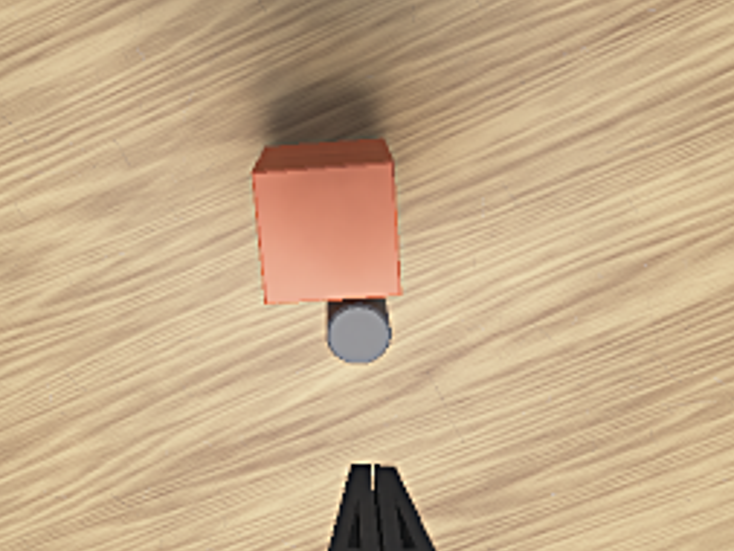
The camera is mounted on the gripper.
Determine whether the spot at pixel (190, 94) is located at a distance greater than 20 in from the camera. No
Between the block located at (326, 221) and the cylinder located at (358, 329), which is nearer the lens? block
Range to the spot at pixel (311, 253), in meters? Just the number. 0.240
